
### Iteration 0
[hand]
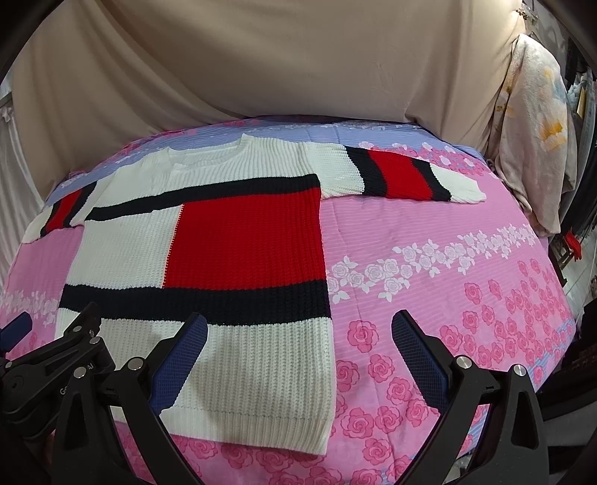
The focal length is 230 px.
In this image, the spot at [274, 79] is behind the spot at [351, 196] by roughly 5 inches.
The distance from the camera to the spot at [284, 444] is 6 inches.

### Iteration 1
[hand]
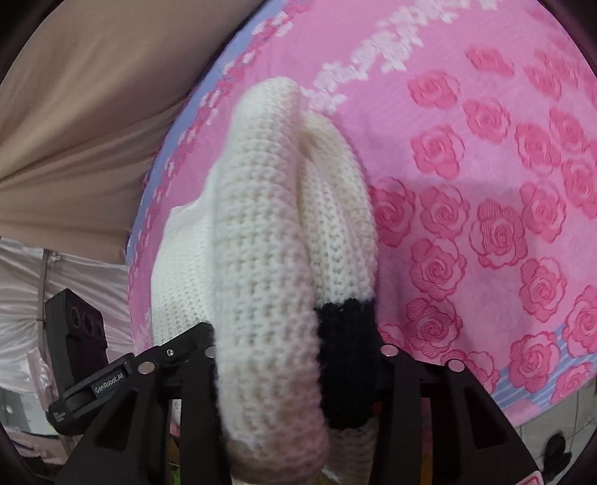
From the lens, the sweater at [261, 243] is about 3 inches away.
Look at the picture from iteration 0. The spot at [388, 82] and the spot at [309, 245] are 22 inches apart.
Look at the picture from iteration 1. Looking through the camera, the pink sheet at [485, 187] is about 4 inches away.
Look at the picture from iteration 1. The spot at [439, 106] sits 4 inches from the camera.
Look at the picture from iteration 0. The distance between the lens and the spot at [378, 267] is 12 inches.
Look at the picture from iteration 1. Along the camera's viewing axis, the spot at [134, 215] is 33 inches out.
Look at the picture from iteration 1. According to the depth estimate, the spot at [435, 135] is 4 inches from the camera.
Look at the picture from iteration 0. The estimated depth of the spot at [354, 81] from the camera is 19 inches.
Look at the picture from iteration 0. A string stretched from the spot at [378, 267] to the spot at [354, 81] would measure 21 inches.
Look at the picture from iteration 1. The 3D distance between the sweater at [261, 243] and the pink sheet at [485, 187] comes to 5 inches.
